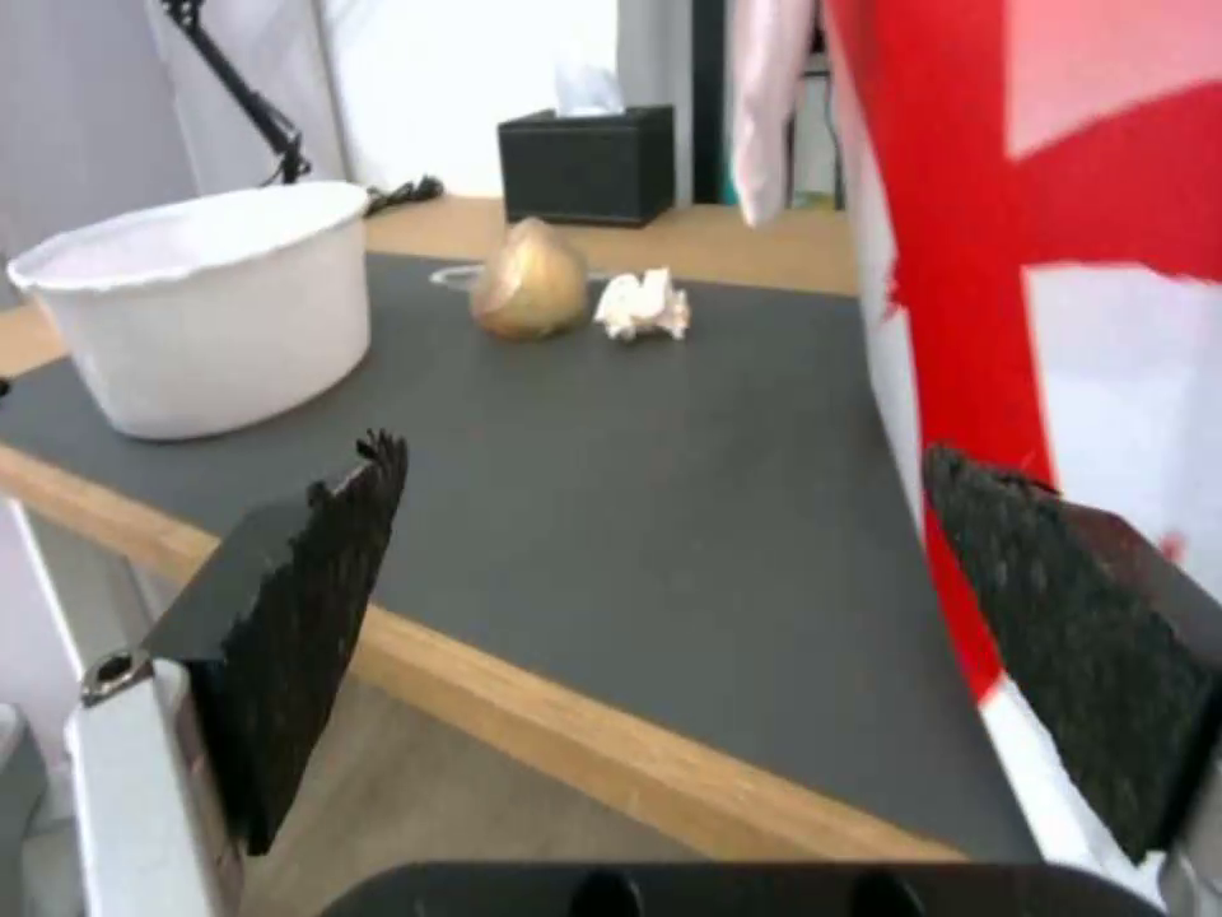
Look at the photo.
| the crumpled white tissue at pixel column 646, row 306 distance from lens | 474 millimeters |
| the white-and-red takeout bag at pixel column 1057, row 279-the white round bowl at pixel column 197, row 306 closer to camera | the white-and-red takeout bag |
